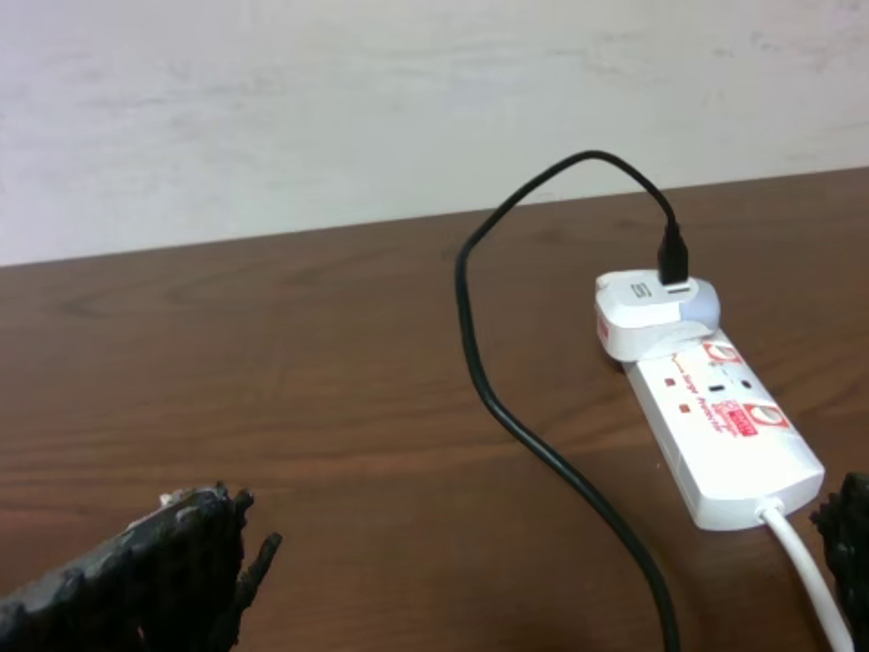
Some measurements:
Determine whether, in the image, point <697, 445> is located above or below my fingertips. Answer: Above.
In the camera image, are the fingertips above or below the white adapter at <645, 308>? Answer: Below.
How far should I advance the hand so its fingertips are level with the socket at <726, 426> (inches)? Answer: Approx. 6.6 in.
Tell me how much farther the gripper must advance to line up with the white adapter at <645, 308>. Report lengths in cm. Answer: Approx. 23.1 cm.
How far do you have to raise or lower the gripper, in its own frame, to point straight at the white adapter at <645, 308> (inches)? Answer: 2.3 in down.
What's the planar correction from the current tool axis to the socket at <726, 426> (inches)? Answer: 3.9 in right / 3.7 in down.
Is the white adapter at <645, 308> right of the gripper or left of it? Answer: Right.
